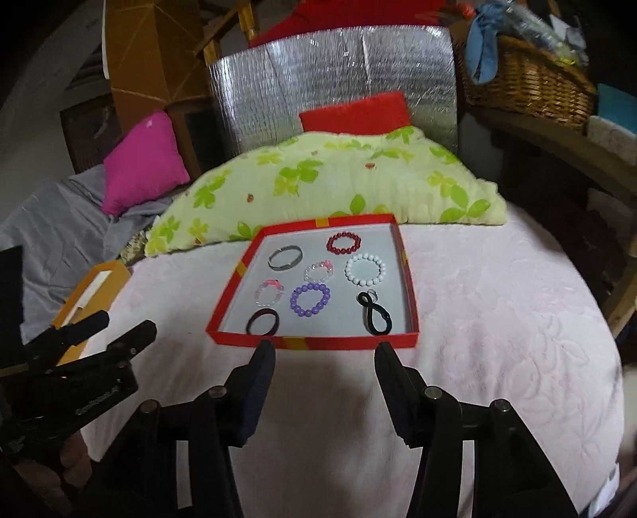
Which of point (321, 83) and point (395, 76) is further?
point (321, 83)

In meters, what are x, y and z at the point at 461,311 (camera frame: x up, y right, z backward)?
(-0.040, 0.185, -0.290)

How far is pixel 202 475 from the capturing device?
0.042 metres

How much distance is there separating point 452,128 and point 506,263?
2.305 feet

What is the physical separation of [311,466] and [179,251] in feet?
1.926

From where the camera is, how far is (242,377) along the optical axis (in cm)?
8.7

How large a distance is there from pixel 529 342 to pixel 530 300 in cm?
8.2

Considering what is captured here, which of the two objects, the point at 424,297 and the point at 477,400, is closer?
the point at 477,400

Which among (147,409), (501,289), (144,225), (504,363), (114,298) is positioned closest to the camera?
(147,409)

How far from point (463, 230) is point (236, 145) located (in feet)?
3.328

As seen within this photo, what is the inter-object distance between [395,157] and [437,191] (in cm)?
11.5

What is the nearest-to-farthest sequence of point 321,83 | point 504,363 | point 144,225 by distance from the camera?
point 504,363, point 144,225, point 321,83

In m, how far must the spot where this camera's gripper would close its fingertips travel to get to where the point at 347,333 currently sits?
0.169

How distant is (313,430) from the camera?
0.212 metres

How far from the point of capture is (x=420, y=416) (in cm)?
7.0

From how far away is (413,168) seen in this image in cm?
42.7

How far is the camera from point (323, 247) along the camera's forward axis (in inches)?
16.93

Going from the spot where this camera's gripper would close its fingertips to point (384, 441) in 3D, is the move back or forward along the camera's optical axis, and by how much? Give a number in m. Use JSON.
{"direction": "forward", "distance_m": 0.062}

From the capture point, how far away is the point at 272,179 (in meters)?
0.483

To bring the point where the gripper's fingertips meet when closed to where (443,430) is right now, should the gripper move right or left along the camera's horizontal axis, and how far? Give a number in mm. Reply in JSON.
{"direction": "right", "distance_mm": 35}

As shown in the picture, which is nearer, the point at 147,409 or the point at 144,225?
the point at 147,409

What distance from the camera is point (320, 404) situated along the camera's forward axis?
233 mm

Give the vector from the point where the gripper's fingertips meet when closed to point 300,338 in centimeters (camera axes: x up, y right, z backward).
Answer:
(-2.6, -2.6, -13.7)

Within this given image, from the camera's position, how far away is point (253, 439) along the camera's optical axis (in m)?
0.211

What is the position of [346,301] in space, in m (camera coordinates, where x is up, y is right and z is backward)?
(-0.027, 0.033, -0.331)

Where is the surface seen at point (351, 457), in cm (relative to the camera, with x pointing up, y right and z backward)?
(-16.5, 2.7, -18.5)

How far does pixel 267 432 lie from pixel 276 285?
0.220 m
